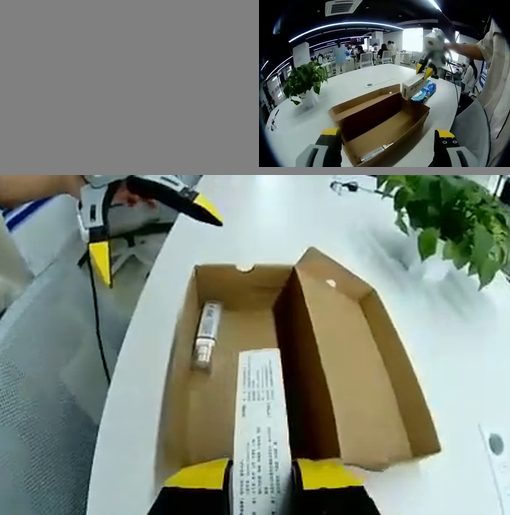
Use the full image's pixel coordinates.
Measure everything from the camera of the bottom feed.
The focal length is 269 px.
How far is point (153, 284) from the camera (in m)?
0.490
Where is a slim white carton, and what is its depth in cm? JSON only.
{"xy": [260, 438], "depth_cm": 12.3}
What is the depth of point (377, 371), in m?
0.350
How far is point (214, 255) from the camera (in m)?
0.566
